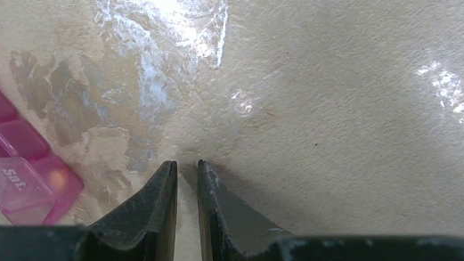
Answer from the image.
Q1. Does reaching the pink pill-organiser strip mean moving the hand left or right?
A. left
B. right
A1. A

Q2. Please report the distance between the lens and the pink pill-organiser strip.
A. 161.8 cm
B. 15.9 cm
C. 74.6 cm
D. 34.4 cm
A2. B

